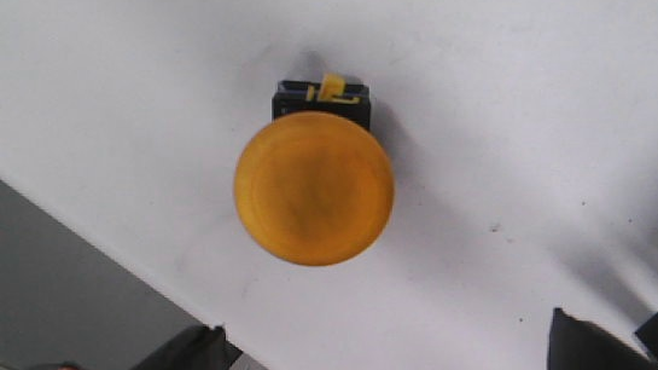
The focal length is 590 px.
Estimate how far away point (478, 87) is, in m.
0.21
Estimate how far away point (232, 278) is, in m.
0.23
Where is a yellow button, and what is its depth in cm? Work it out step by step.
Pixel: (315, 180)
Opposite edges: (234, 188), (392, 188)
Span in the image = 392 - 234 = 158 px
Real span ~ 3.8 cm
Distance = focal length * real span / span in the image = 590 * 3.8 / 158 = 14.2 cm
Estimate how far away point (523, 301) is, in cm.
24.1
